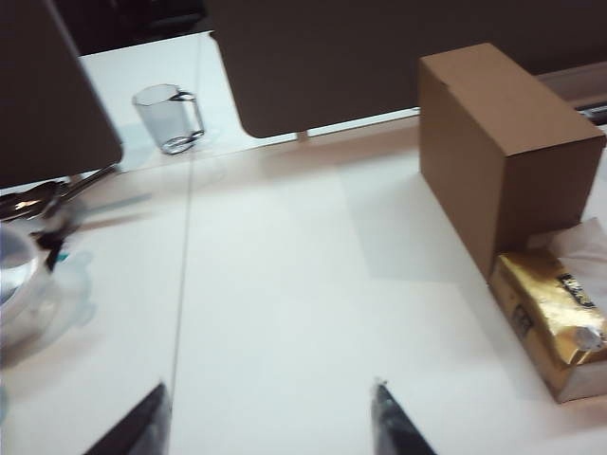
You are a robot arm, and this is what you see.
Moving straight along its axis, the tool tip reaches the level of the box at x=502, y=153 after 29.9 centimetres.
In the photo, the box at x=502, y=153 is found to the right of the gripper.
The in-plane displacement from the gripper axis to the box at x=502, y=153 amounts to 17.3 centimetres to the right and 4.6 centimetres down.
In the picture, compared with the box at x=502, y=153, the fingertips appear lower.
